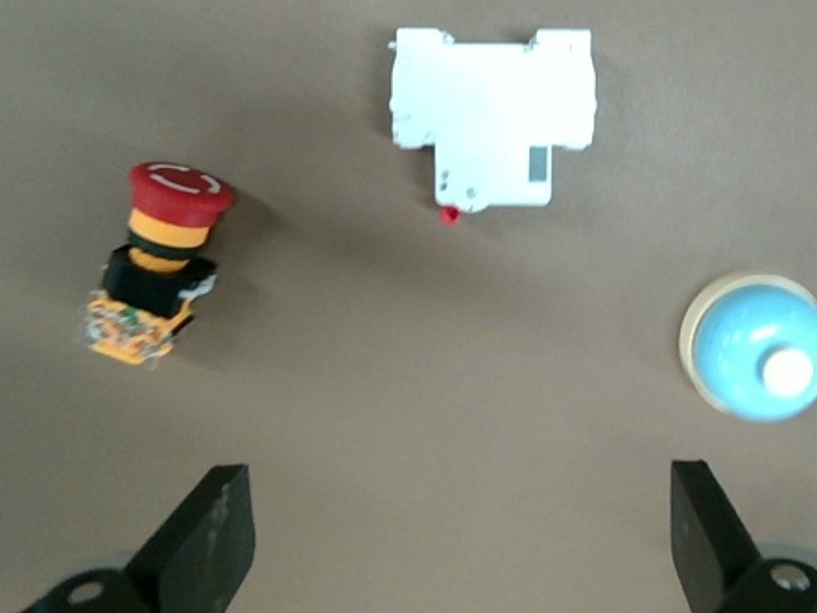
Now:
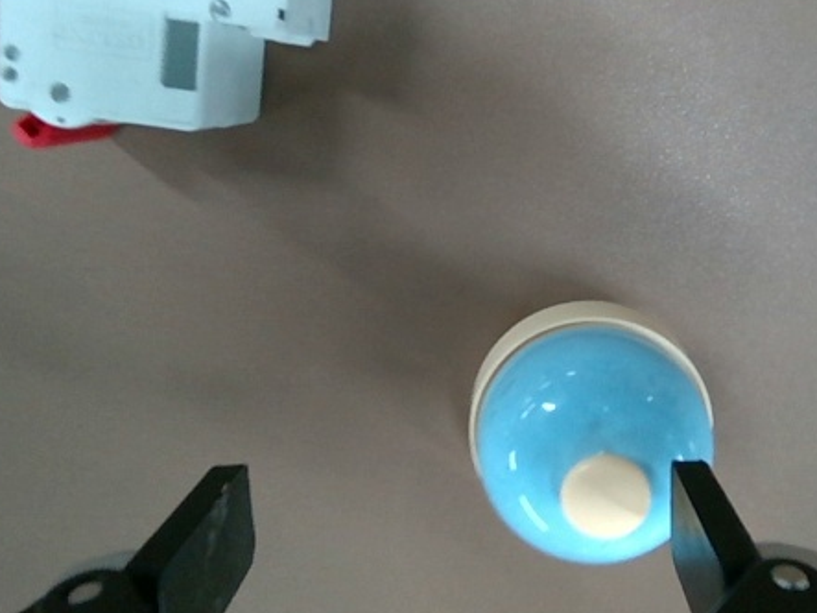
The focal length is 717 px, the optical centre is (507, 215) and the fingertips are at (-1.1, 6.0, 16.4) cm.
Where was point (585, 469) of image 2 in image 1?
[772, 358]
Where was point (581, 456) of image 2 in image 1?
[768, 353]
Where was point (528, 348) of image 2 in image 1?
[717, 300]
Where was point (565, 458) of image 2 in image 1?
[757, 356]
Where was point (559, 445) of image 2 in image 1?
[753, 349]
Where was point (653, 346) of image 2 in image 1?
[790, 289]
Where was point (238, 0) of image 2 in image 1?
[569, 133]
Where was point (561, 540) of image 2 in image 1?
[760, 403]
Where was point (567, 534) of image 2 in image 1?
[764, 399]
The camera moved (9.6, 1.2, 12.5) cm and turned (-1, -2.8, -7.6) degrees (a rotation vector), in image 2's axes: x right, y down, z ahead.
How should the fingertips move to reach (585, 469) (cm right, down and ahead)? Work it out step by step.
In image 1: (772, 358)
Lens distortion: small
Corrected for the turn = (772, 358) rotated by (1, 2.8, 7.6) degrees = (790, 384)
Shift in x = 790 - 585 = 205 px
Pixels from centre = 790 - 507 = 283 px
Depth = (focal length · move right - pixels from centre · move ahead) / shift = (717 · 9.6 - 283 · 12.5) / 205 = (6883.2 - 3537.5) / 205 = 3345.7 / 205 = 16.3 cm
Right of the camera = (x - centre x) · depth / focal length = (585 - 507) · 16.3 / 717 = 1.8 cm
Down from the camera = (y - centre y) · depth / focal length = (469 - 215) · 16.3 / 717 = 5.8 cm
Offset = (right, down, depth) - fingertips = (1.8, 5.8, 16.3) - (-1.1, 6.0, 16.4) = (2.9, -0.2, -0.1) cm
Between the fingers? maybe
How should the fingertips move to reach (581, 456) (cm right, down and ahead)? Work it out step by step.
In image 1: (768, 353)
Lens distortion: small
Corrected for the turn = (768, 353) rotated by (1, 2.8, 7.6) degrees = (787, 379)
Shift in x = 787 - 581 = 206 px
Pixels from centre = 787 - 507 = 280 px
Depth = (focal length · move right - pixels from centre · move ahead) / shift = (717 · 9.6 - 280 · 12.5) / 206 = (6883.2 - 3500) / 206 = 3383.2 / 206 = 16.4 cm
Right of the camera = (x - centre x) · depth / focal length = (581 - 507) · 16.4 / 717 = 1.7 cm
Down from the camera = (y - centre y) · depth / focal length = (456 - 215) · 16.4 / 717 = 5.5 cm
Offset = (right, down, depth) - fingertips = (1.7, 5.5, 16.4) - (-1.1, 6.0, 16.4) = (2.8, -0.5, 0.0) cm
Between the fingers? maybe
